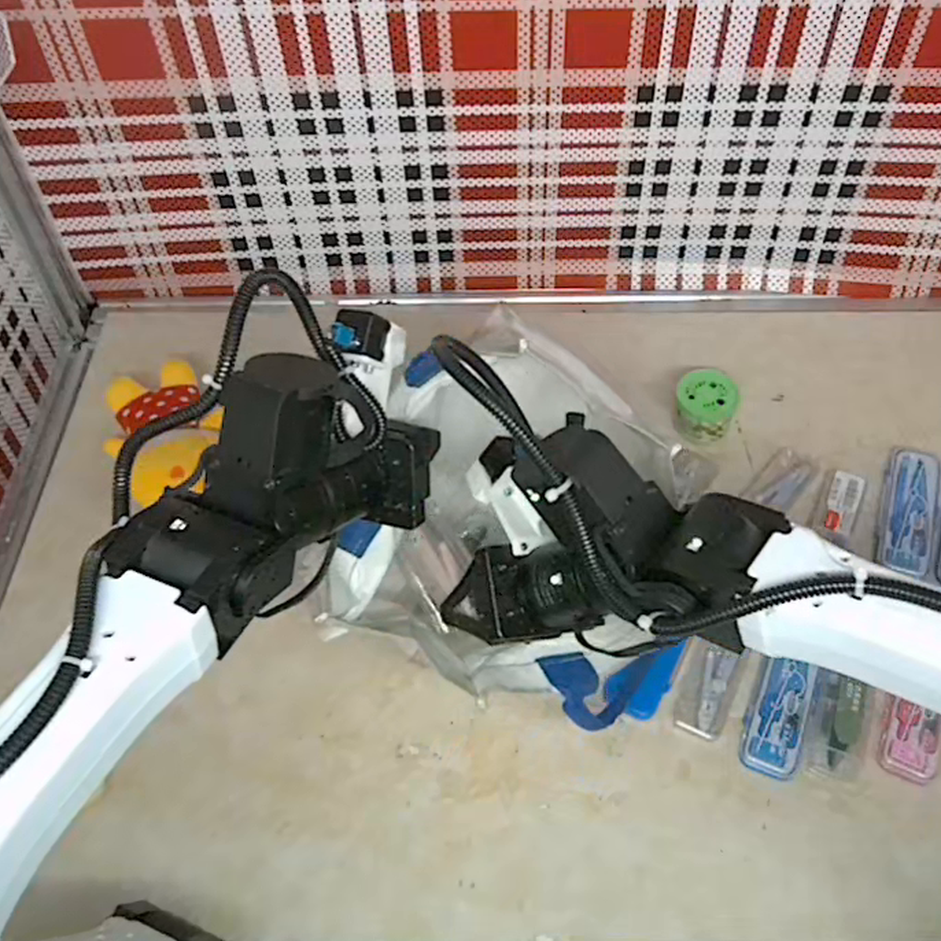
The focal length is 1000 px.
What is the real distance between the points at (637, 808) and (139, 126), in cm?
85.1
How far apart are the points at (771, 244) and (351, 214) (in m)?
0.514
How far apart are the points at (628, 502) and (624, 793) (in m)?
0.366
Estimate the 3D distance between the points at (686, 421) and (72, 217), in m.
0.746
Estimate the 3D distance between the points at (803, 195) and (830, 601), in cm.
75.4
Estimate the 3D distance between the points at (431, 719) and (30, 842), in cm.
49.4
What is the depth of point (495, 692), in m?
0.722
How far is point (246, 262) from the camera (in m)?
1.242
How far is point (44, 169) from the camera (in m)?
1.118
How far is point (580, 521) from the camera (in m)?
0.601
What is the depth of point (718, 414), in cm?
108.2
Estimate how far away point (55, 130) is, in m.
1.083
